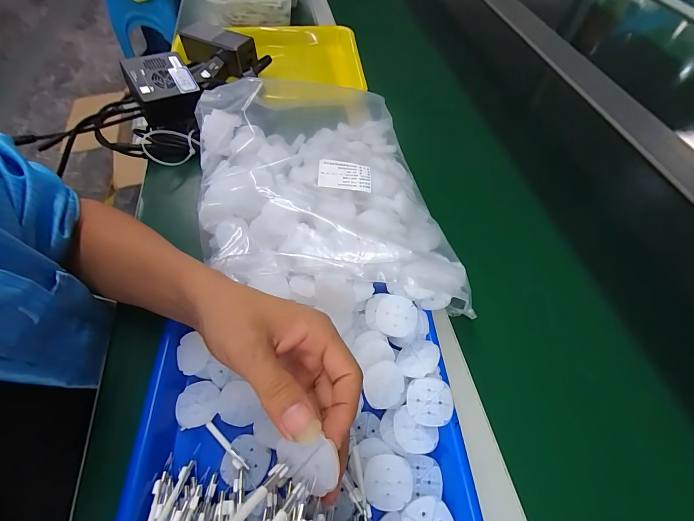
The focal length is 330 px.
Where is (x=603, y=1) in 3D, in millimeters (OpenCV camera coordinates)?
(1065, -1072, 1354)

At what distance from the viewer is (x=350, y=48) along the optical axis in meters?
0.674

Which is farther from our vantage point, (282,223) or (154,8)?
(154,8)

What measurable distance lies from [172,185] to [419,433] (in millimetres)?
439

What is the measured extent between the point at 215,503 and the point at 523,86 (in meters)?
1.632

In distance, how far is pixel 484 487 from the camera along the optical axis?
0.865 feet

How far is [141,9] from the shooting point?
141.6cm

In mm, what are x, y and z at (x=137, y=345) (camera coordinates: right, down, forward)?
(-203, 83, 316)

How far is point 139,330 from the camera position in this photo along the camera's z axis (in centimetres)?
31.5

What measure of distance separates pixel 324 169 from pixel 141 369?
278 mm

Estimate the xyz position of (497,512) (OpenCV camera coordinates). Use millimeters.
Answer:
(118, 198, 257)

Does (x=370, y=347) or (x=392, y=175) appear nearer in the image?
(x=370, y=347)

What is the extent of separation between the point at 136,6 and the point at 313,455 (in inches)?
76.64

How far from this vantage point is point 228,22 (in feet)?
2.252

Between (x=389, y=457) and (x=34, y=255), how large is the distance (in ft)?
0.982

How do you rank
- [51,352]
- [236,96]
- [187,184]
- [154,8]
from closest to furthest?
[51,352]
[236,96]
[187,184]
[154,8]

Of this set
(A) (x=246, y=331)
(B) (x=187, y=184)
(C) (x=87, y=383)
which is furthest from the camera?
(B) (x=187, y=184)

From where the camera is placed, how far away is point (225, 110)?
1.346ft

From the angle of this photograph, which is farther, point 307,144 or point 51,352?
point 307,144

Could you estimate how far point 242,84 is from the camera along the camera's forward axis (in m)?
0.406

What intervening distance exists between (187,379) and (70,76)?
99.30 inches

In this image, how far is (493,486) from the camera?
26.4 cm

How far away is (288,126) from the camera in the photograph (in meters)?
0.461
